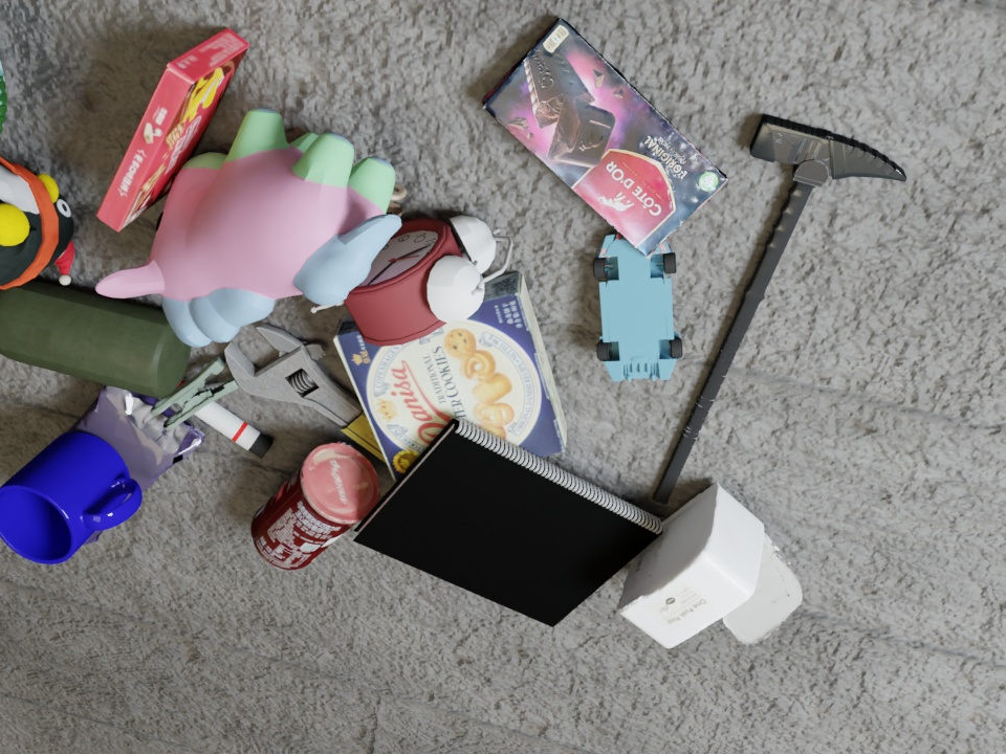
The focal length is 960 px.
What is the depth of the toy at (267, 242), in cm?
64.9
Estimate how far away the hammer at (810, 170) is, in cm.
69.3
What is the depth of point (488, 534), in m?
0.774
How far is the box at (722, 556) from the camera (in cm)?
76.8
